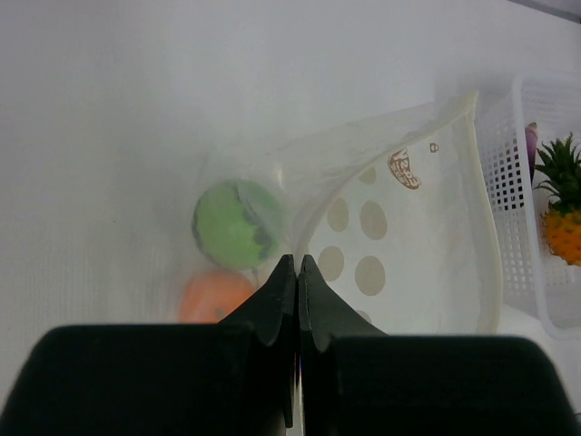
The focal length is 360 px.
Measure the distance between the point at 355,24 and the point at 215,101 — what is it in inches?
9.43

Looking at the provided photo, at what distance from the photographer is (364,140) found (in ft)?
1.586

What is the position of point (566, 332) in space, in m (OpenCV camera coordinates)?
(0.332, 0.140, 0.429)

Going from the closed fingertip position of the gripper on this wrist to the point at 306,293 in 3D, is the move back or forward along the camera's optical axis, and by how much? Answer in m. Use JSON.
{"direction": "back", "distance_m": 0.049}

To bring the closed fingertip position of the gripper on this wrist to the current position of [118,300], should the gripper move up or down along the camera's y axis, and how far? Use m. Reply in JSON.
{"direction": "down", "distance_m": 0.063}

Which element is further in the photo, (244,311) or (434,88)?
(434,88)

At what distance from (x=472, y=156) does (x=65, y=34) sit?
0.555 meters

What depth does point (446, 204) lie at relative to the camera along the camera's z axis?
0.529 metres

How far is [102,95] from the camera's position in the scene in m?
0.369

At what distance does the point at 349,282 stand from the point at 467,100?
345mm

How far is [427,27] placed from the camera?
544 millimetres

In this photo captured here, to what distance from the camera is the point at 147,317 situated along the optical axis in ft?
1.183

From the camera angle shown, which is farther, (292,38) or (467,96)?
(467,96)

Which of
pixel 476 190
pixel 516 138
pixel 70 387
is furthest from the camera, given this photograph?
pixel 476 190

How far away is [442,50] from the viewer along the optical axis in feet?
1.803

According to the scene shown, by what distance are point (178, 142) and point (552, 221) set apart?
55.9cm

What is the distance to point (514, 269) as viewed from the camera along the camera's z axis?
1.512ft

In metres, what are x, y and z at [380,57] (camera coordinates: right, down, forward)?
(0.123, -0.230, 0.504)

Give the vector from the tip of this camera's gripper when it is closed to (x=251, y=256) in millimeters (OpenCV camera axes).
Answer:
(-49, 23, 246)

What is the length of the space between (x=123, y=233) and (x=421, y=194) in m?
0.396

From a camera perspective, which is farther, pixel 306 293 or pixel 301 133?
pixel 301 133

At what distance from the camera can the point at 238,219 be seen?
0.396m

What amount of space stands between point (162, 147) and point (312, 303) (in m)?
0.343

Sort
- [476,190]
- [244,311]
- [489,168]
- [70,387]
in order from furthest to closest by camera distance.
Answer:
1. [476,190]
2. [489,168]
3. [244,311]
4. [70,387]

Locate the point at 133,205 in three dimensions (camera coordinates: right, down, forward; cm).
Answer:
(-16.8, -1.3, 36.8)

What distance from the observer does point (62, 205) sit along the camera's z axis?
13.59 inches

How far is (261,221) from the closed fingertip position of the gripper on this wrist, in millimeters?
258
